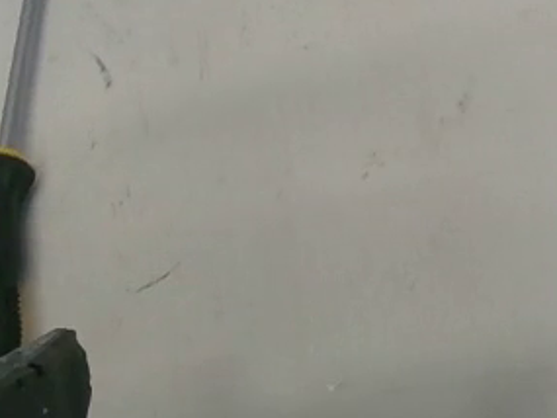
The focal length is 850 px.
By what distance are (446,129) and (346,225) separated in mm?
38

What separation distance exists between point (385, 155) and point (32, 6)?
0.389ft

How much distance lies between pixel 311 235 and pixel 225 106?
46mm

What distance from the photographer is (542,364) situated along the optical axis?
19.9 cm

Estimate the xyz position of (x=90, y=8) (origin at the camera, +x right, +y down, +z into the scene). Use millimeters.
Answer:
(-55, -60, 260)

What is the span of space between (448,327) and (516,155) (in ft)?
0.16

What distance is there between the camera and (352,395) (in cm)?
20.4

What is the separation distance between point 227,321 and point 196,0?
9.9cm

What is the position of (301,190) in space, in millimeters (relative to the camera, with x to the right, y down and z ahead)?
(7, -5, 226)

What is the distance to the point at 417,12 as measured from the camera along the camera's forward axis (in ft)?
0.79

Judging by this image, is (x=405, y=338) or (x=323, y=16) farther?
(x=323, y=16)

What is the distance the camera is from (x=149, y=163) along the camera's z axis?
237 mm

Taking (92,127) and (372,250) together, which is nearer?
(372,250)

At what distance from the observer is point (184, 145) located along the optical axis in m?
0.24

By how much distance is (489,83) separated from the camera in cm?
22.9

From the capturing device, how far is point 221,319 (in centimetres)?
21.7

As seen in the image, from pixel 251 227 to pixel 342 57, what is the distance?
56mm

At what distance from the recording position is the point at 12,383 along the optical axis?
0.12 metres

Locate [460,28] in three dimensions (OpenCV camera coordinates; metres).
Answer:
(0.051, -0.051, 0.236)

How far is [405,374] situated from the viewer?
0.669ft
